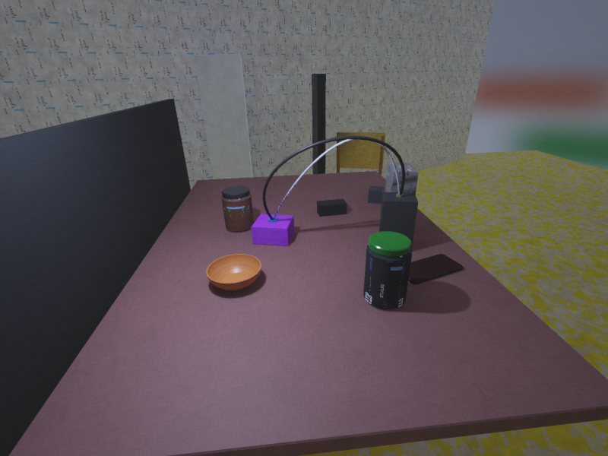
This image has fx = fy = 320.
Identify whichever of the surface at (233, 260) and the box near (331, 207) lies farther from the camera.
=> The box near (331, 207).
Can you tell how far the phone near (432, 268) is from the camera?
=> 73.3 centimetres.
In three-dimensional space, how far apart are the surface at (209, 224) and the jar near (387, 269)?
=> 62.0 centimetres.
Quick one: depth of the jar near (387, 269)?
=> 57.8 centimetres.
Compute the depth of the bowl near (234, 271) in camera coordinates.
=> 74.5 centimetres.
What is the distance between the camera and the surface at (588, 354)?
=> 162.7 centimetres.
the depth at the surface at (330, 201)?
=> 104.7 centimetres.
